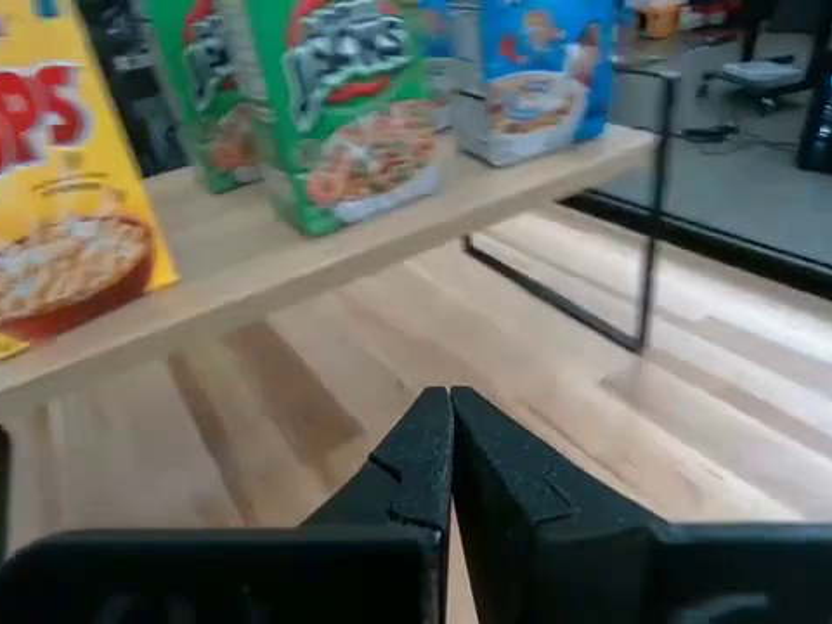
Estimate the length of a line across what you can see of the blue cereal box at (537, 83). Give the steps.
Actual span ~ 8.5 cm
Edges: (455, 83), (609, 83)
Span in the image = 609 - 455 = 154 px
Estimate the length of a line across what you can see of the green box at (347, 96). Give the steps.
Actual span ~ 8.0 cm
Edges: (257, 120), (425, 76)
Span in the image = sqrt((425 - 257)**2 + (120 - 76)**2) = 174 px
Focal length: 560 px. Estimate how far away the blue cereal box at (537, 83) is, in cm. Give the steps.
Distance from the camera = focal length * actual span / span in the image = 560 * 8.5 / 154 = 30.9 cm
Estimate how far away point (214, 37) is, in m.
0.296
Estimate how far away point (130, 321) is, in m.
0.222
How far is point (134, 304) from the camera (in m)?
0.235
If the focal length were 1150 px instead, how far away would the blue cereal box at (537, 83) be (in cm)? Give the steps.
Distance from the camera = focal length * actual span / span in the image = 1150 * 8.5 / 154 = 63.5 cm
